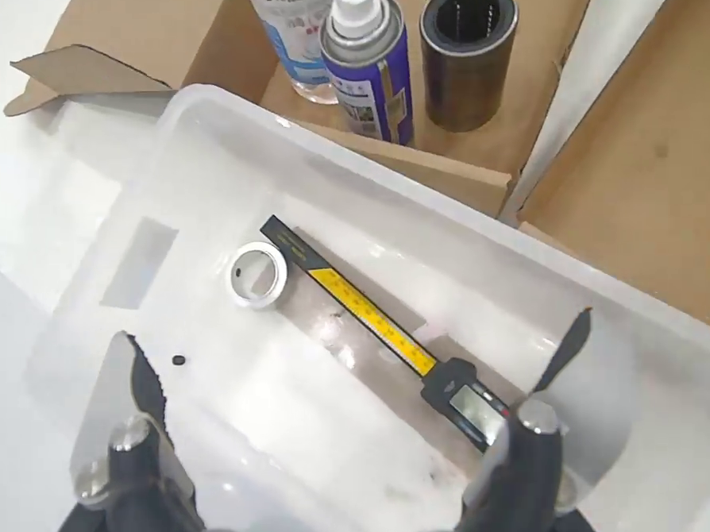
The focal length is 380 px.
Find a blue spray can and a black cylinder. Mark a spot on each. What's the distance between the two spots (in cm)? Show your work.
Blue spray can: pixel (365, 63), depth ~ 18.1 cm
Black cylinder: pixel (469, 55), depth ~ 19.1 cm
Difference in the image plane ~ 5.6 cm
Depth difference = 19.1 - 18.1 = 1.0 cm
Distance = sqrt(difference in the image plane**2 + depth difference**2) = sqrt(5.6**2 + 1.0**2) = 5.7 cm
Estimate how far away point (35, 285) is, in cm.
34.2
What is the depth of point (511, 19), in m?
0.188
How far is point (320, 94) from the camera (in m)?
0.270
